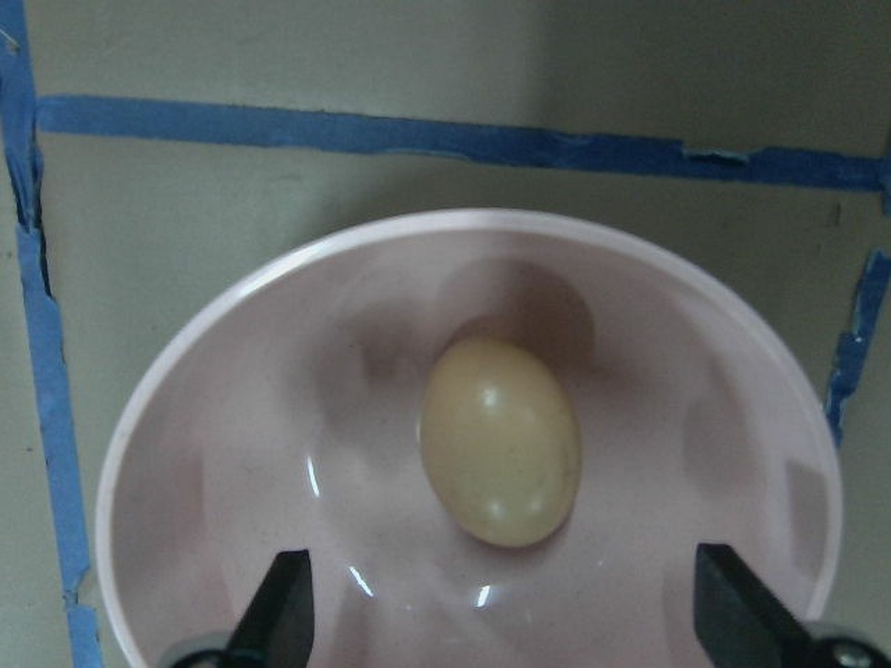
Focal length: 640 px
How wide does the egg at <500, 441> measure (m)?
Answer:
0.041 meters.
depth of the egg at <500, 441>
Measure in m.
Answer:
0.160 meters.
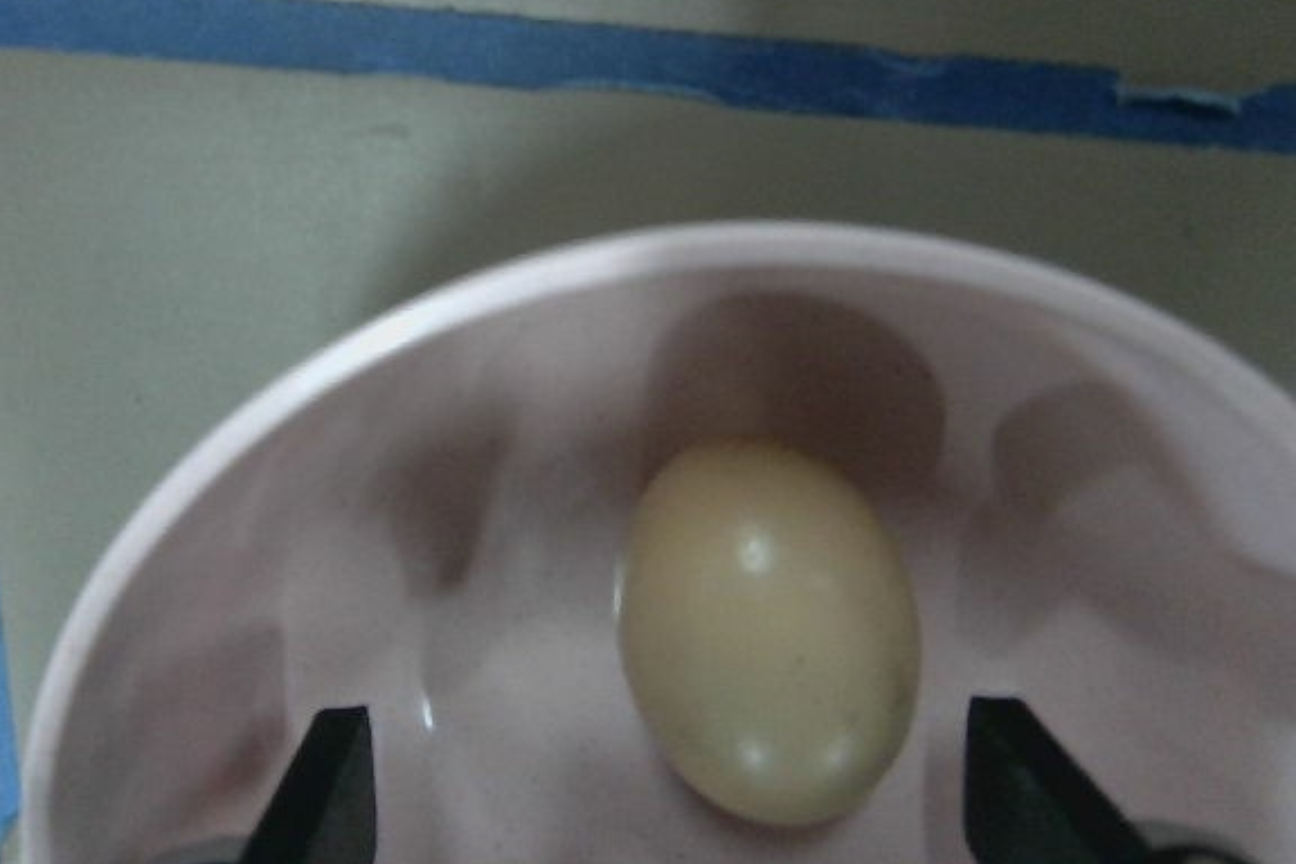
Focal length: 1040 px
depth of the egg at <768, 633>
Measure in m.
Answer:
0.139 meters.
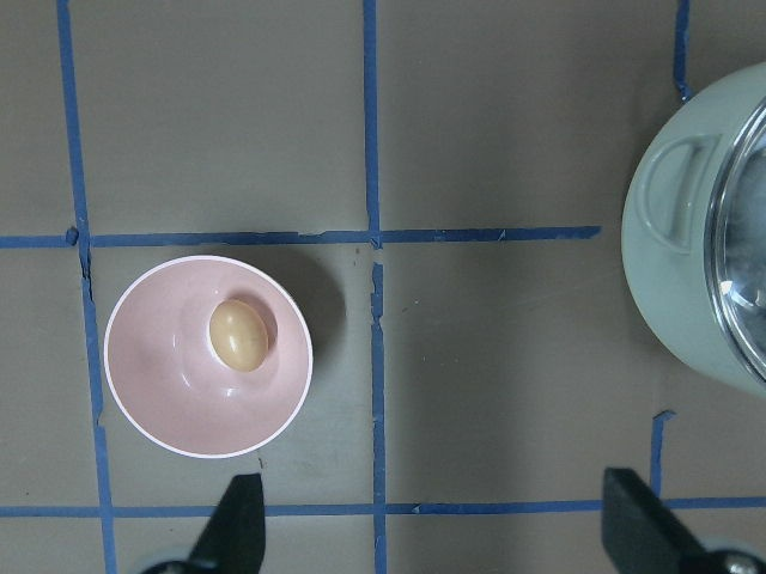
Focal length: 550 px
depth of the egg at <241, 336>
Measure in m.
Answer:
0.425 meters.
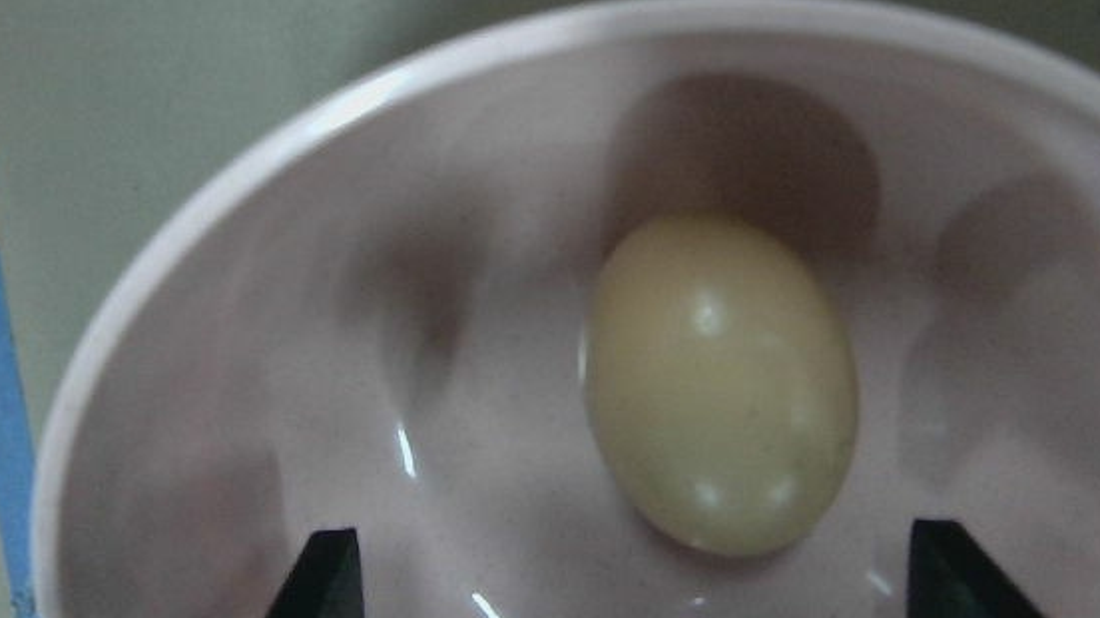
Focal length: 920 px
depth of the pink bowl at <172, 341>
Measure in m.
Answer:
0.129 meters.
